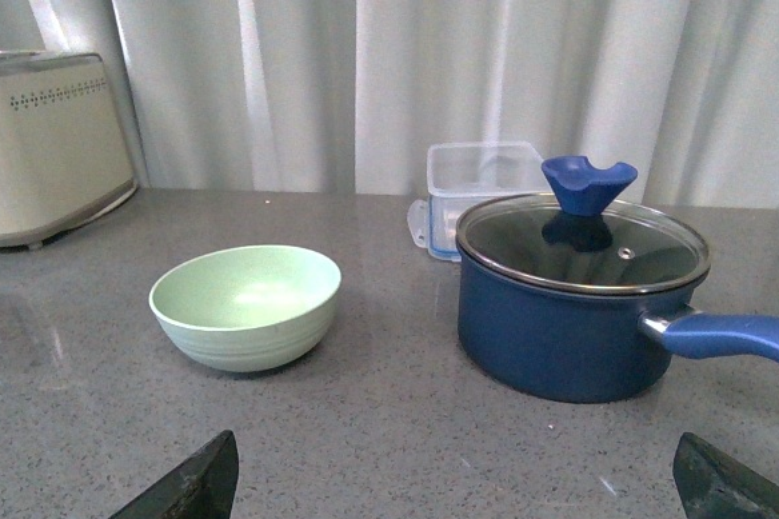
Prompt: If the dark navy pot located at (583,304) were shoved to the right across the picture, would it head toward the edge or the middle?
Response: The edge

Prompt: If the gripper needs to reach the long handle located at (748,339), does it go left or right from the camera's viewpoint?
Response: Right

